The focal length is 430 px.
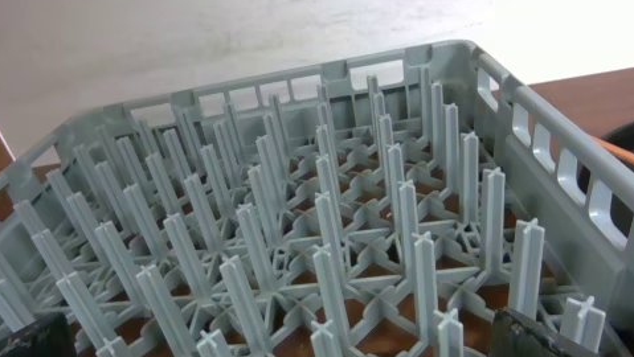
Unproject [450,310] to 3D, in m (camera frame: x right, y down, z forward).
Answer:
(0.085, 0.084, 0.279)

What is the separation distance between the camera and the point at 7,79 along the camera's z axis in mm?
605

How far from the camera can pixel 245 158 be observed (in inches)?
19.93

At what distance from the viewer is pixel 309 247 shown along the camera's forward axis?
0.349 metres

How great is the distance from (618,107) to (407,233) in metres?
0.346

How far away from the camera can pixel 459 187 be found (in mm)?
370

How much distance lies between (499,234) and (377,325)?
0.333 feet

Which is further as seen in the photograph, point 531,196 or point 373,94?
point 373,94

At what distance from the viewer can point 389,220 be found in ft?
1.243

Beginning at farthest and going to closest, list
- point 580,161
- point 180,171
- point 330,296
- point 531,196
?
point 180,171 → point 531,196 → point 580,161 → point 330,296

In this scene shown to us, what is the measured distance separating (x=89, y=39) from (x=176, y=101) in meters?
0.177

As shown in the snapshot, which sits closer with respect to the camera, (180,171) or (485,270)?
(485,270)

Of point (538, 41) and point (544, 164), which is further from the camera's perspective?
point (538, 41)

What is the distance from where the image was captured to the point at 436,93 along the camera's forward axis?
43.6 cm

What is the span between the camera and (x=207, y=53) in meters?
0.582

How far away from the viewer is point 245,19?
55.9cm

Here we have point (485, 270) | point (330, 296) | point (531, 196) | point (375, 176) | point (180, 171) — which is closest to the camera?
point (330, 296)

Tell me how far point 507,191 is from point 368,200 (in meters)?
0.119

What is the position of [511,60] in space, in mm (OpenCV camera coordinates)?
(253, -155, 582)

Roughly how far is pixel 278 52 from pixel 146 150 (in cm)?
21.8

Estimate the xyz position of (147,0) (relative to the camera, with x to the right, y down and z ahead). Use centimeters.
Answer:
(-22.2, -23.4, 54.9)

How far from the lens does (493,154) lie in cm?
41.2

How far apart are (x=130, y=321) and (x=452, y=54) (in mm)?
414
